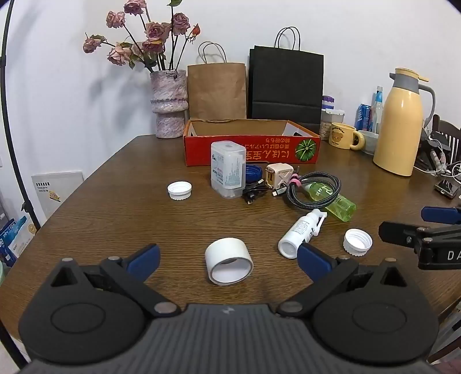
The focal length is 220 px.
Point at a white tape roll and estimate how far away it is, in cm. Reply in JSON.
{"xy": [224, 256], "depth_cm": 18.8}
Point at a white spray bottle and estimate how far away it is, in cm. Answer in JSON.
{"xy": [308, 225], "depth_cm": 25.1}
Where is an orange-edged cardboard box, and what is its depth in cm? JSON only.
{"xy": [269, 140], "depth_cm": 47.2}
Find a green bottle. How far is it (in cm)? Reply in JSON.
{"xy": [343, 208], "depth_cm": 28.9}
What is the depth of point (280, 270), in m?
0.222
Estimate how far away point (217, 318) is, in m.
0.054
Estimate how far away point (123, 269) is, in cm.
7.7
